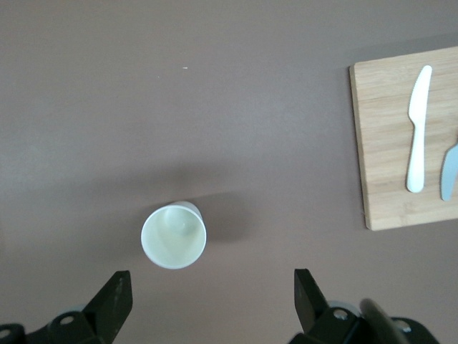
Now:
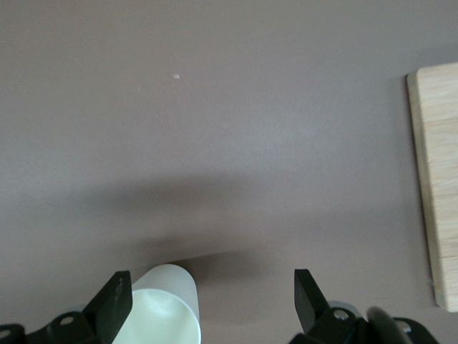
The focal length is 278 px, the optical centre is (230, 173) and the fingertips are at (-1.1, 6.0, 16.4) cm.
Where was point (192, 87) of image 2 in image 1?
[196, 76]
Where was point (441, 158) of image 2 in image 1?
[369, 125]
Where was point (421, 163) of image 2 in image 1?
[357, 129]
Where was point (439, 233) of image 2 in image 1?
[367, 177]
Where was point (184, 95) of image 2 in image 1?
[191, 82]
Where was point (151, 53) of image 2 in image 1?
[167, 50]
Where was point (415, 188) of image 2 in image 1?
[354, 148]
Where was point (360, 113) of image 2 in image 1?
[316, 94]
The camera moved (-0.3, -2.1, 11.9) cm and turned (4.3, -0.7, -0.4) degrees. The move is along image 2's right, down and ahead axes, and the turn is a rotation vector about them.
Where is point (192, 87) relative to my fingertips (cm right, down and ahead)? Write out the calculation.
Match in image 1: (196, 76)
Lens distortion: small, but the point shifts too little to triangulate reliably
Estimated depth ≈ 27.2 cm
Right of the camera = (x - centre x) × depth / focal length = (192 - 230) × 27.2 / 278 = -3.7 cm
Down from the camera = (y - centre y) × depth / focal length = (87 - 173) × 27.2 / 278 = -8.4 cm
From the fingertips = (right, down, depth) - fingertips = (-3.7, -8.4, 27.2) - (-1.1, 6.0, 16.4) = (-2.6, -14.4, 10.8) cm
Between the fingers? no
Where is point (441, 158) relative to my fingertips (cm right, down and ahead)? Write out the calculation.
Match in image 1: (369, 125)
Lens distortion: small
Corrected for the turn = (369, 125) rotated by (-4.3, 0.7, 0.4) degrees = (372, 147)
Shift in x = 372 - 441 = -69 px
Pixels from centre = 372 - 230 = 142 px
Depth = (focal length × move right - pixels from centre × move ahead) / shift = (278 × (-0.3) - 142 × 11.9) / (-69) = (-83.4 - 1689.8) / (-69) = -1773.2 / (-69) = 25.7 cm
Right of the camera ≈ 19.7 cm
Down from the camera ≈ -1.4 cm
From the fingertips = (right, down, depth) - fingertips = (19.7, -1.4, 25.7) - (-1.1, 6.0, 16.4) = (20.8, -7.4, 9.3) cm
Between the fingers? no
